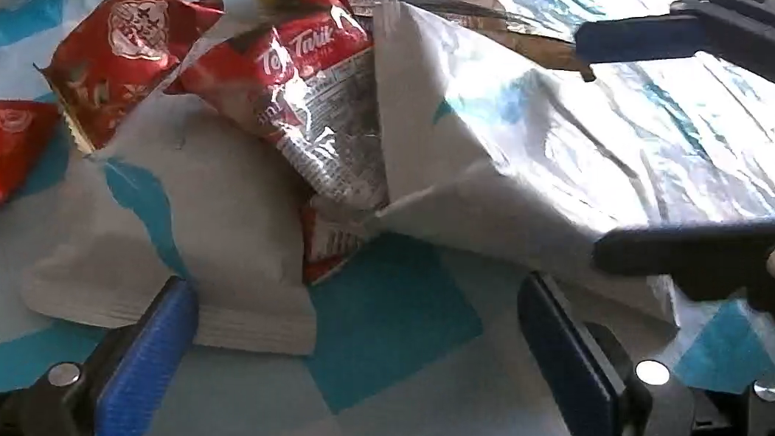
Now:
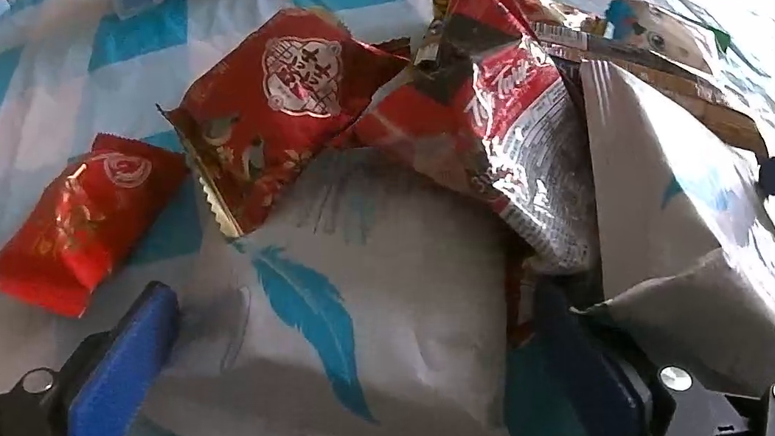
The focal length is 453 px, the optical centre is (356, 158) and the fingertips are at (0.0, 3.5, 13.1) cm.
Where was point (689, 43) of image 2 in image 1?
out of view
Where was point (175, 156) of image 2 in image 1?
[50, 106]
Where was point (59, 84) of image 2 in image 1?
out of view
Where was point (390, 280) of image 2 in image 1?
[205, 175]
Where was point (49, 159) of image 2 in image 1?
out of view
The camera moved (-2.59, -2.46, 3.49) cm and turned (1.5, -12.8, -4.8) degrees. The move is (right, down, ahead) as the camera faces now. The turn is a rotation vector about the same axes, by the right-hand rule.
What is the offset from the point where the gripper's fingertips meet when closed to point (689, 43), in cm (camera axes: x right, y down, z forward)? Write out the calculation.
Same point in image 1: out of view, so can't triangulate
Depth by eye ≈ 14.6 cm
Right of the camera ≈ 13.8 cm
Down from the camera ≈ -4.8 cm
Offset = (right, down, depth) − fingertips = (13.8, -4.8, 14.6) − (0.0, 3.5, 13.1) = (13.8, -8.3, 1.5) cm
Between the fingers? no
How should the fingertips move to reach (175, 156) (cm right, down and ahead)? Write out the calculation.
Same point in image 1: (50, 106)
Lens distortion: too large to triangulate
Depth by eye ≈ 14.3 cm
Right of the camera ≈ -6.0 cm
Down from the camera ≈ -0.1 cm
Offset = (right, down, depth) − fingertips = (-6.0, -0.1, 14.3) − (0.0, 3.5, 13.1) = (-6.0, -3.6, 1.2) cm
Between the fingers? no
